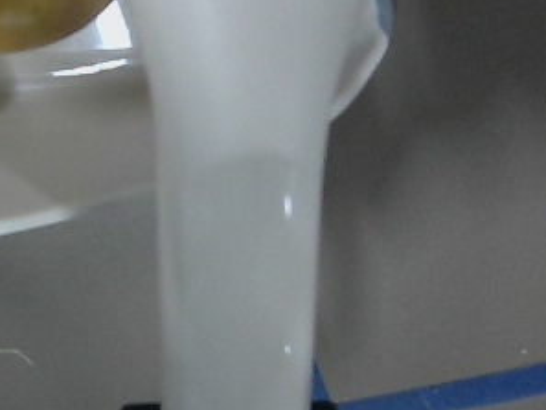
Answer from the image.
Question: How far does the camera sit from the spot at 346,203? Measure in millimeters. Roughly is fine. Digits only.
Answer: 201

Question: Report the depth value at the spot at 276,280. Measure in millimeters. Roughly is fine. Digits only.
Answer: 122

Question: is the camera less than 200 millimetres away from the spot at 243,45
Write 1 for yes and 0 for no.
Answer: 1

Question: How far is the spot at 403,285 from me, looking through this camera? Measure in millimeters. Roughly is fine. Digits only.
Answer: 213

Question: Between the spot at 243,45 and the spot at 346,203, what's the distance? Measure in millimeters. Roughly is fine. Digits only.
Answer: 101

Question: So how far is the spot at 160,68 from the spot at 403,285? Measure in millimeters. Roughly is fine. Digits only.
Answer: 118

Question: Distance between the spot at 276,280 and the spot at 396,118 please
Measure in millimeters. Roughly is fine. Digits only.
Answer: 78

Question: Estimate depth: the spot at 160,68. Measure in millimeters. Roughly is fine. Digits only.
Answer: 111

